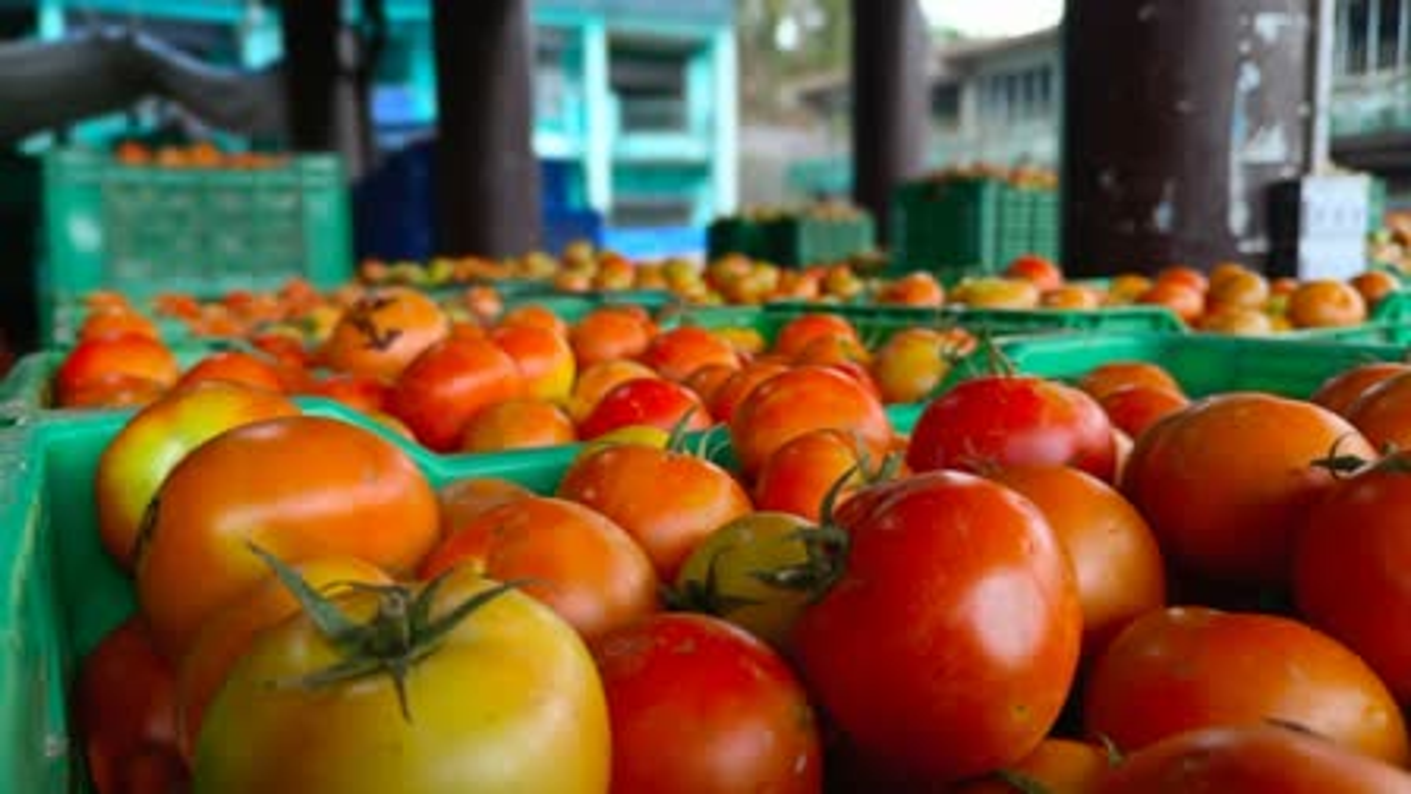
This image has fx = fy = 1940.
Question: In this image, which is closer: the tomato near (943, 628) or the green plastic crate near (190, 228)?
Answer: tomato

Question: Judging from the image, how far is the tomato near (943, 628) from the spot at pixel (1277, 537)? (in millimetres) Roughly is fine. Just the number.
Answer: 137

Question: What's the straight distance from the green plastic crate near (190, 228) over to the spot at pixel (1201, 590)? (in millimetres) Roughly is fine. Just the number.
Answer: 2365

